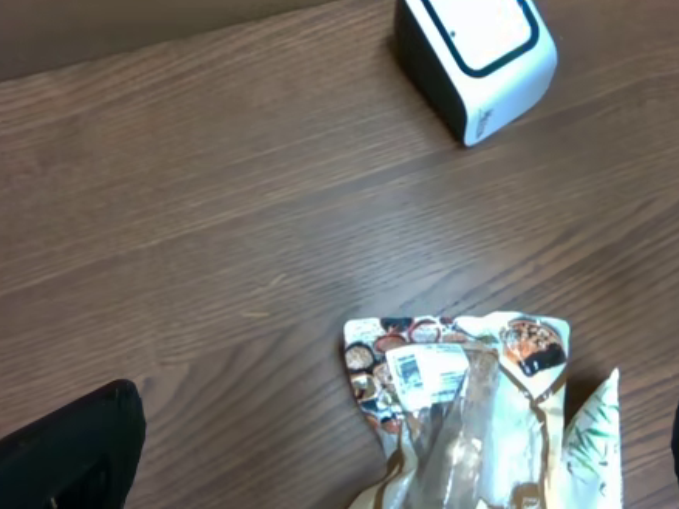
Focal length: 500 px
To reach the white barcode scanner near column 477, row 50, the hand has to go right.
Laterally, the snack bag near column 458, row 378 lies away from the gripper tips by 3.6cm right.
To face the white barcode scanner near column 477, row 50 head-on, the arm should shift in its camera frame up.
The distance between the lens and the white barcode scanner near column 477, row 50 is 35.0cm.
